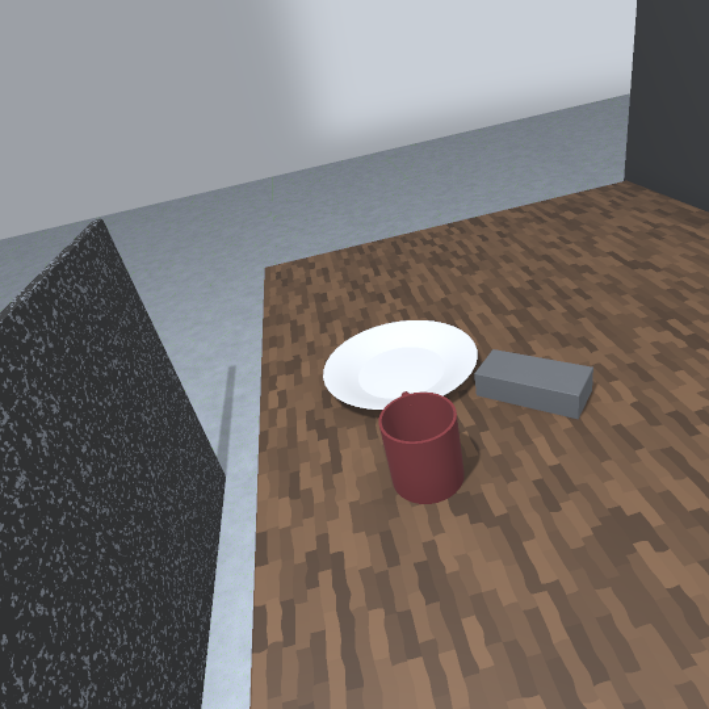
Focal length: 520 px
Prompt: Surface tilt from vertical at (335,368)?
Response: 63°.

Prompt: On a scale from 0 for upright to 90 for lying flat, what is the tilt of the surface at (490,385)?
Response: 0°.

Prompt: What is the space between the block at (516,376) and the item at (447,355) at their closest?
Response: 1.2 cm.

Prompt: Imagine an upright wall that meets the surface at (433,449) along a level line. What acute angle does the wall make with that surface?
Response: 0°.

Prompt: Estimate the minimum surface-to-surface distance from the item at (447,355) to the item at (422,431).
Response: 2.4 cm.

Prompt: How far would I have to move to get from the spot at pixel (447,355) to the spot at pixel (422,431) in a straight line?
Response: 19.4 cm.

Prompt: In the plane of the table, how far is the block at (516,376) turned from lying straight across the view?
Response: 36°.

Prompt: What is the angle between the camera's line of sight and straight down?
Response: 58°.

